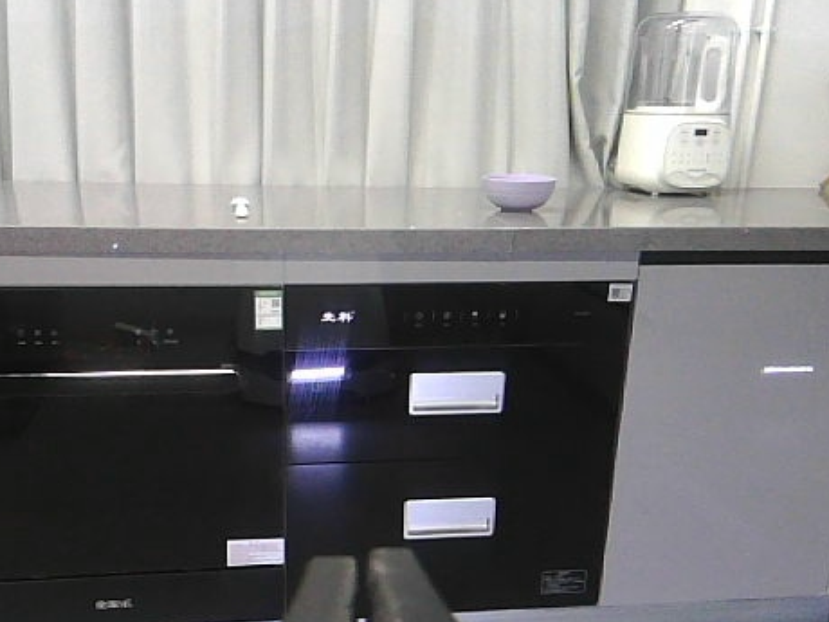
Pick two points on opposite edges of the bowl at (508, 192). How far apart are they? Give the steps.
Actual span ≈ 11.5 cm
Edges: (485, 192), (552, 192)
Span in the image = 552 − 485 = 67 px
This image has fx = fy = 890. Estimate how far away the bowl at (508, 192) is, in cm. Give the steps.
Distance = focal length × actual span ÷ span in the image = 890 × 11.5 ÷ 67 = 152.8 cm
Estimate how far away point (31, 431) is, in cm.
142.2
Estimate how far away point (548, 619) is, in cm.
168.8
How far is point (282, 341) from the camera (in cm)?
143.8
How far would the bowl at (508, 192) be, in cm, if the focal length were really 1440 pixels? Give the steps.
Distance = focal length × actual span ÷ span in the image = 1440 × 11.5 ÷ 67 = 247.2 cm
